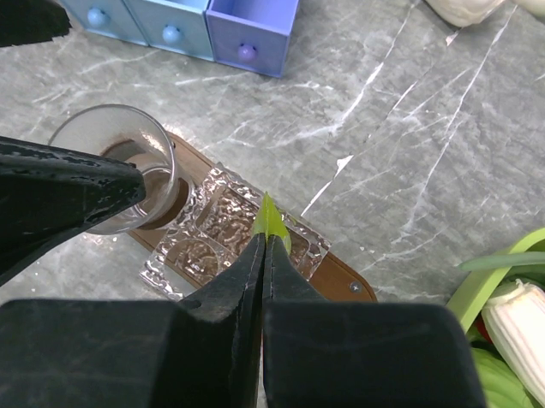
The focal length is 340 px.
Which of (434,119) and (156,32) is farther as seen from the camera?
(434,119)

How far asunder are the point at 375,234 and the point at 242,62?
22.6 centimetres

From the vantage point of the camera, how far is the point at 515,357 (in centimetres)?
24.8

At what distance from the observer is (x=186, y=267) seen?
0.23 meters

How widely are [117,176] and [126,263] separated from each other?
0.27 m

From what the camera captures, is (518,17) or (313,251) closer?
(313,251)

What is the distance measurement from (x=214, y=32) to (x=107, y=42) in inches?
5.46

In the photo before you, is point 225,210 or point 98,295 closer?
point 225,210

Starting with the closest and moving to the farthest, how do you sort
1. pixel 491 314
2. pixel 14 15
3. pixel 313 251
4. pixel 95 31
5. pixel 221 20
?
pixel 14 15, pixel 313 251, pixel 491 314, pixel 221 20, pixel 95 31

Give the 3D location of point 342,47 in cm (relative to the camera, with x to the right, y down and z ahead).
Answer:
(7.8, -17.5, 37.1)

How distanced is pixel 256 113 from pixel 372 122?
0.409ft

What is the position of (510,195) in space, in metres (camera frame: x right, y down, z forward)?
(0.255, -0.009, 0.353)

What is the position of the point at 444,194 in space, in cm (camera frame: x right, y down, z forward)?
(18.2, -1.0, 35.2)

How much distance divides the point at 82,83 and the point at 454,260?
43.3cm

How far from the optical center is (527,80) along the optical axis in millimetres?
372

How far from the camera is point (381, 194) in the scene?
0.35 meters

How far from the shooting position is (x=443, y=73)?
0.37 m

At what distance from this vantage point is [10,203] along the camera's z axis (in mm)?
74

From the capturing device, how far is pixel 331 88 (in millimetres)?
364

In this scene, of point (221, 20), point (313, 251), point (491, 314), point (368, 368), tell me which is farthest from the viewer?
point (221, 20)

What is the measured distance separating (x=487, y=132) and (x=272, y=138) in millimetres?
236

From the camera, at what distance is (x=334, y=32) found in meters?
0.37

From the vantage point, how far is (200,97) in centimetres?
35.9
